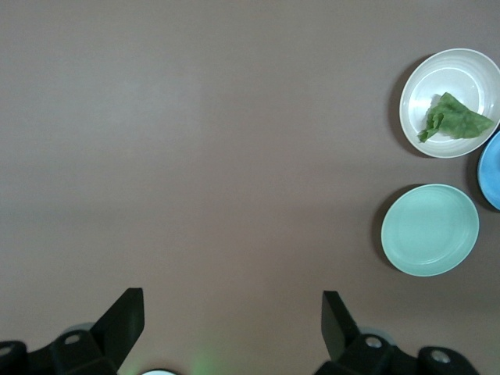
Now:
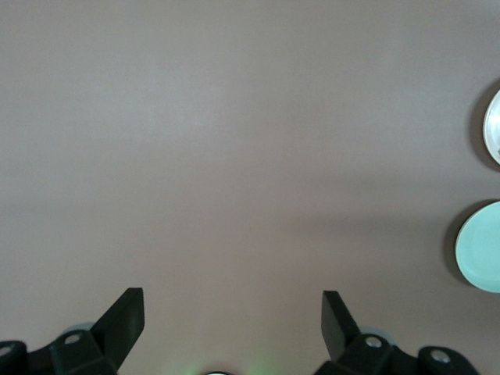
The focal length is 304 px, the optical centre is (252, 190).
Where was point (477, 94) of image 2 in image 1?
[393, 79]
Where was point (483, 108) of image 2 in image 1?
[399, 94]
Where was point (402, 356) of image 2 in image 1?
on the gripper
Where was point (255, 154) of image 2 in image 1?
[176, 149]
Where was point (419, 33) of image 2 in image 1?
[330, 19]
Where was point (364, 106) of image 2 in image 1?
[281, 96]
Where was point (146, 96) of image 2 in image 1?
[60, 95]
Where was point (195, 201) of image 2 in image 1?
[121, 200]
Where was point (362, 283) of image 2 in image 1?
[295, 273]
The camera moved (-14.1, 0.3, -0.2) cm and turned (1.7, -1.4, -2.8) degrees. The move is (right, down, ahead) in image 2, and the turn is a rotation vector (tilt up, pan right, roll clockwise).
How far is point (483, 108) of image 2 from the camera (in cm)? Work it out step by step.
Same point in image 1: (399, 94)
Lens distortion: small
With the camera's turn undone = (399, 94) rotated by (-1.7, 1.4, 2.8) degrees = (411, 110)
Parallax in x = 411 - 483 = -72 px
Pixels from centre = 411 - 252 = 159 px
Depth = (focal length × move right - pixels from centre × move ahead) / parallax = (304 × (-14.1) - 159 × (-0.2)) / (-72) = (-4286.4 - (-31.8)) / (-72) = -4254.6 / (-72) = 59.1 cm
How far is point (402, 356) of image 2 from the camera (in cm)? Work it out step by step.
Same point in image 1: it moves with the camera, so can't triangulate
Depth by eye ≈ 10.4 cm
